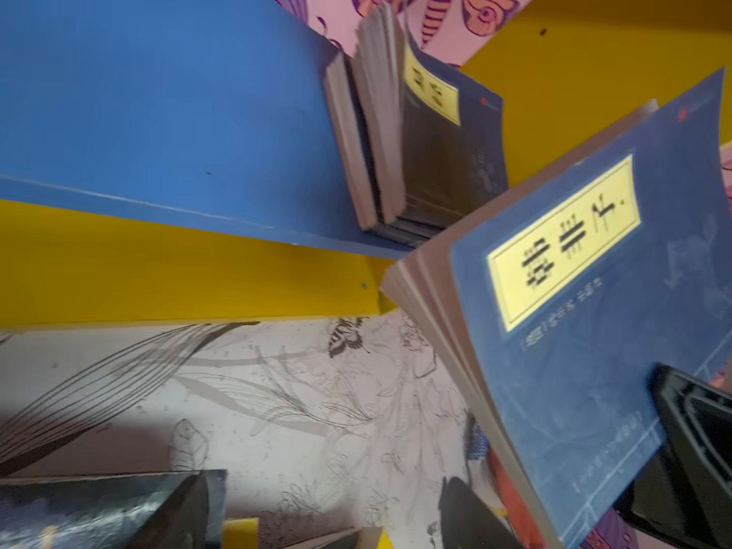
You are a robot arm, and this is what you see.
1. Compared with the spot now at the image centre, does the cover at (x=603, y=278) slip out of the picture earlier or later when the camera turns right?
later
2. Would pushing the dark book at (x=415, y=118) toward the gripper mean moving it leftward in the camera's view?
yes
